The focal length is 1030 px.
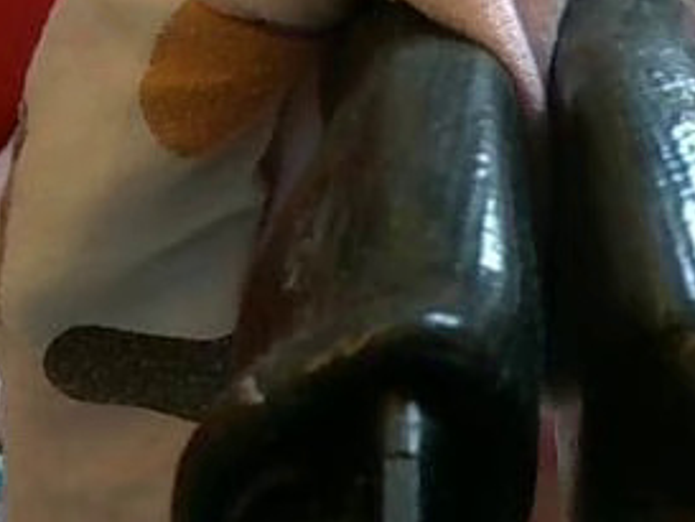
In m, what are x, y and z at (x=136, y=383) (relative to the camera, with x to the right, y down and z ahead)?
(-0.021, 0.012, 0.107)

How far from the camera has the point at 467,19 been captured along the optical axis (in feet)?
0.225

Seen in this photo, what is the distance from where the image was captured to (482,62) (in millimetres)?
67

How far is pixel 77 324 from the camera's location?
10.4cm

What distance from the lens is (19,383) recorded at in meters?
0.111

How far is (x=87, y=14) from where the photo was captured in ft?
0.294

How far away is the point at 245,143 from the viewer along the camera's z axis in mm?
89

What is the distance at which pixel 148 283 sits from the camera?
0.101 metres

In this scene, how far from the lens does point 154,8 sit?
8.4 centimetres

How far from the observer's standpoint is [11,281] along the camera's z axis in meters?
0.102
